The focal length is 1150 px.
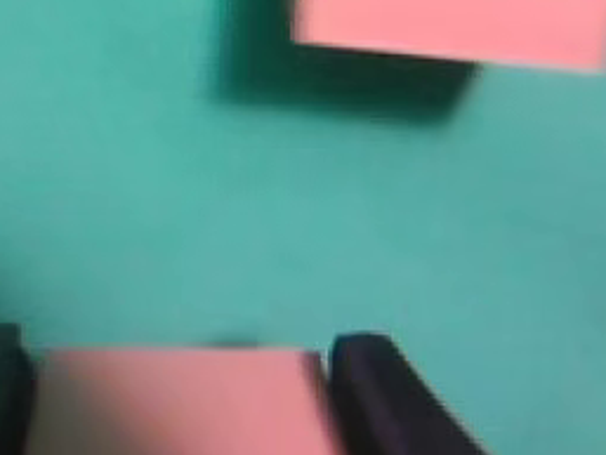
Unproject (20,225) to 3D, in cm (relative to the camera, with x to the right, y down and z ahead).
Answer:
(-4.0, 0.0, 16.1)

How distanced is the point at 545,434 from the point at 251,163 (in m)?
0.07

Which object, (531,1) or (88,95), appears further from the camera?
(88,95)

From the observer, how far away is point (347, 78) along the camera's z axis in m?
0.15

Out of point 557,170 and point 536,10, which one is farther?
point 557,170

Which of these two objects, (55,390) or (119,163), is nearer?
(55,390)

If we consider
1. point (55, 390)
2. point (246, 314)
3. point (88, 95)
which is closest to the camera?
point (55, 390)

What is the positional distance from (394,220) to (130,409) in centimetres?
6.8

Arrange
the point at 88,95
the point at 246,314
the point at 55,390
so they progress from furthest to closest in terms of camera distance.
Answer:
the point at 246,314 → the point at 88,95 → the point at 55,390

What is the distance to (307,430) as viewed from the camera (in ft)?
0.34

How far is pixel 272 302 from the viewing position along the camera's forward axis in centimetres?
17.1

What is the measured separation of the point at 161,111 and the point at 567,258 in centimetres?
6.1

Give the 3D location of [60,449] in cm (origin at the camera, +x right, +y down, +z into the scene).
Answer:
(-2.0, 1.9, 9.9)

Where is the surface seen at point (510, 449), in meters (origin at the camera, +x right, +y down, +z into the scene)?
(0.031, 0.033, 0.188)

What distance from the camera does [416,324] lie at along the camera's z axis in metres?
0.17

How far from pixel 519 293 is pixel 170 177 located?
0.174ft

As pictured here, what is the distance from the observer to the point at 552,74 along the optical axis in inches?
6.11

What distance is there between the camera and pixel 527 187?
164 millimetres

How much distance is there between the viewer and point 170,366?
0.368 feet

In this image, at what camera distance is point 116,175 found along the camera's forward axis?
15.9cm

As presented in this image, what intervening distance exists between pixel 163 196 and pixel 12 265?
24 mm

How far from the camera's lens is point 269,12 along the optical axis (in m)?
0.15
